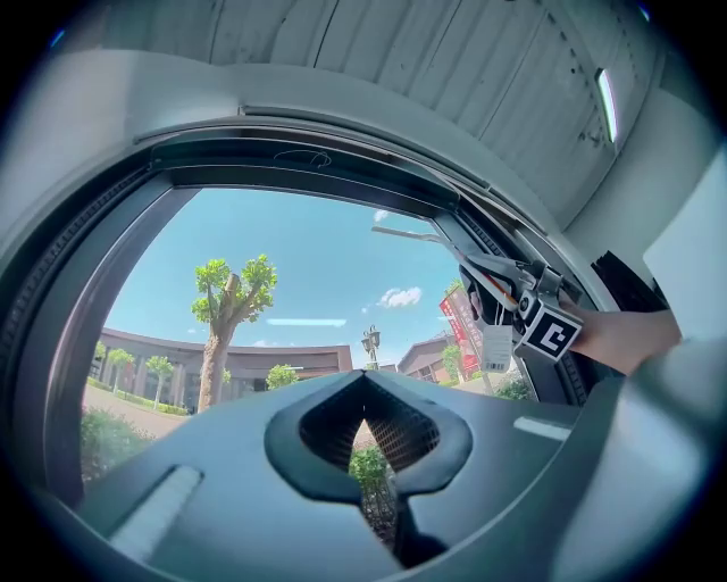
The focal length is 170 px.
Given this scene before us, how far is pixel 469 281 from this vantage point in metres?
0.239

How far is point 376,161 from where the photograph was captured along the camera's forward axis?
335 mm

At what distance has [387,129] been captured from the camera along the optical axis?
77.8 cm

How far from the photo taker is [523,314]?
0.168 meters

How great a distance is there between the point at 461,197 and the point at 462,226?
0.388ft

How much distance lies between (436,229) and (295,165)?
0.407m

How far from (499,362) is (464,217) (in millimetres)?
385

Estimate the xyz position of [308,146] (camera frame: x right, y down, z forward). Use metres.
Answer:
(-0.108, -0.278, 0.273)

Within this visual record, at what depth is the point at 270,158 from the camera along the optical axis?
26.0cm

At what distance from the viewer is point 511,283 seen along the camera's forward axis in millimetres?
198

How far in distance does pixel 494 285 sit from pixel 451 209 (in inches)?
12.34

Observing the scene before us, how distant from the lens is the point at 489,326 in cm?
18.3

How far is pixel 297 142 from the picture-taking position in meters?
0.266

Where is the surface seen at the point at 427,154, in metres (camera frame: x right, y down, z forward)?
(0.405, -0.849, 0.894)

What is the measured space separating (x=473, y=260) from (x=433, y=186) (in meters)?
0.287

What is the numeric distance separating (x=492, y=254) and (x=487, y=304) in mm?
193

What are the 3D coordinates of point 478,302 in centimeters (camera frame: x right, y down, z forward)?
(15.9, 2.1, 21.3)

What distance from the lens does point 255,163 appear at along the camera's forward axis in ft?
0.822
